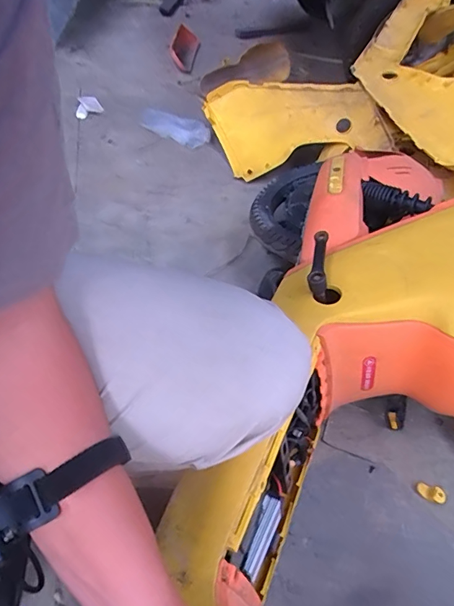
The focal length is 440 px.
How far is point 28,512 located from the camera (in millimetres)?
293

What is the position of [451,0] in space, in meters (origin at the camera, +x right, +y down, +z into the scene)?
(0.699, -0.940, 1.378)

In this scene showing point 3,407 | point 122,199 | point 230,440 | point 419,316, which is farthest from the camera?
point 122,199

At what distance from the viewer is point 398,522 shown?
29.35 inches

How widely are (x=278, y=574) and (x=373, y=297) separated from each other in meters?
0.459

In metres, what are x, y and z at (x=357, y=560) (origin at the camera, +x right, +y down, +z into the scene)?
(0.211, 0.415, 0.704)

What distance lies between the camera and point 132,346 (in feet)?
1.142

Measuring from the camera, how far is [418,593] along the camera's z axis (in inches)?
26.60

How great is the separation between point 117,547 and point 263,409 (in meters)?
0.144

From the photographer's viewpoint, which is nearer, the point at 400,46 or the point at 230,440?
the point at 230,440

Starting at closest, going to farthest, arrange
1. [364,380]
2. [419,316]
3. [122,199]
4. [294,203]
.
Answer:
[419,316] → [364,380] → [294,203] → [122,199]

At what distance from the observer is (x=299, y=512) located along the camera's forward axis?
0.750m

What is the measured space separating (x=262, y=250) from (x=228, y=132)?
52.0 centimetres

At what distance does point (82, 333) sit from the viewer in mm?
353

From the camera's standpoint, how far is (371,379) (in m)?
0.709

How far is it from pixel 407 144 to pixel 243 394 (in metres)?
1.044

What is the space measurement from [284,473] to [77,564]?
0.420m

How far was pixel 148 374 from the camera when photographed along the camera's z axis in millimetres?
348

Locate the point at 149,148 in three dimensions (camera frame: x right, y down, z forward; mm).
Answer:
(-257, -513, 1460)

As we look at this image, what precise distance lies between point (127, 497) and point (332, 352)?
16.60 inches

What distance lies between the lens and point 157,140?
58.45 inches

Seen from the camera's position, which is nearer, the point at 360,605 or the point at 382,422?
the point at 360,605

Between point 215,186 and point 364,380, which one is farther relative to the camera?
point 215,186
